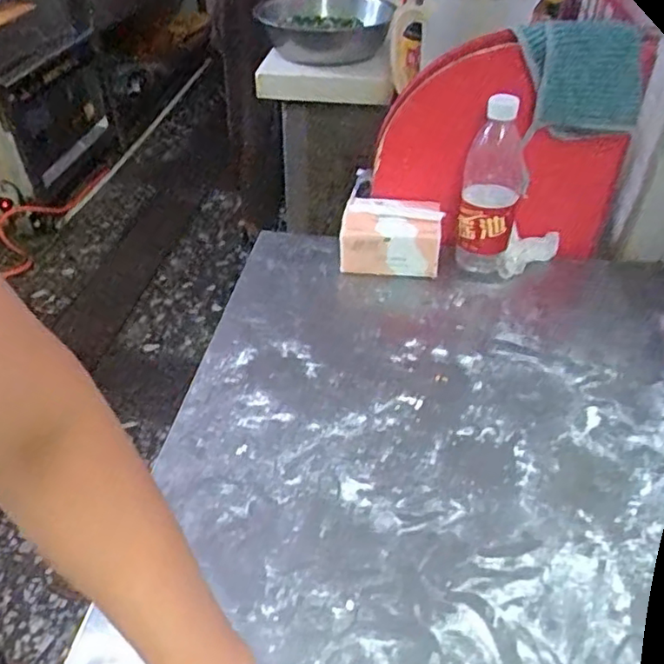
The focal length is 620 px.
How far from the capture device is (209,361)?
2.179 ft

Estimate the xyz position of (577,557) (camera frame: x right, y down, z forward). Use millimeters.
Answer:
(198, 181, 499)

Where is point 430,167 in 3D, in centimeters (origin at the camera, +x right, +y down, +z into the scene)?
(18.0, -30.1, 113.2)

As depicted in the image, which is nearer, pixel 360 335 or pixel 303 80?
pixel 360 335

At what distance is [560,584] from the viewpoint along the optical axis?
482 mm

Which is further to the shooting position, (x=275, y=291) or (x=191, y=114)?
(x=191, y=114)

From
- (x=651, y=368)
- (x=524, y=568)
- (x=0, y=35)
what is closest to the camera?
(x=524, y=568)

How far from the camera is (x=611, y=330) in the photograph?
706 millimetres

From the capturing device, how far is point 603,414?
2.000ft

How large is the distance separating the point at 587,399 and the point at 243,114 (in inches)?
44.83

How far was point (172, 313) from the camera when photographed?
1.886 m

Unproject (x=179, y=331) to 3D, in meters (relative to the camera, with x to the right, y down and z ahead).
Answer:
(-0.455, -0.001, 1.850)

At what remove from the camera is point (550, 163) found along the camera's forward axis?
31.09 inches

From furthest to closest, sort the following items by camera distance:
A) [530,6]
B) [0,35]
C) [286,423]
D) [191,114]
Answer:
[191,114] > [0,35] > [530,6] > [286,423]

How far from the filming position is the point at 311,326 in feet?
2.316

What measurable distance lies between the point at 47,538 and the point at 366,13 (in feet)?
4.361

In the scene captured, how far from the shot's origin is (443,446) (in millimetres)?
578

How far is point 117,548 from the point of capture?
32.7 cm

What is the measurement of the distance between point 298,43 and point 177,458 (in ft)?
3.150

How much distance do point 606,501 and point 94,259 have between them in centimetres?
188.9

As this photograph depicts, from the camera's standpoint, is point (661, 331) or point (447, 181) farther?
point (447, 181)

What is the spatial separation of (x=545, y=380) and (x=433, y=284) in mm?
189

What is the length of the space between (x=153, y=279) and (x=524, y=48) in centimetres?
152.7
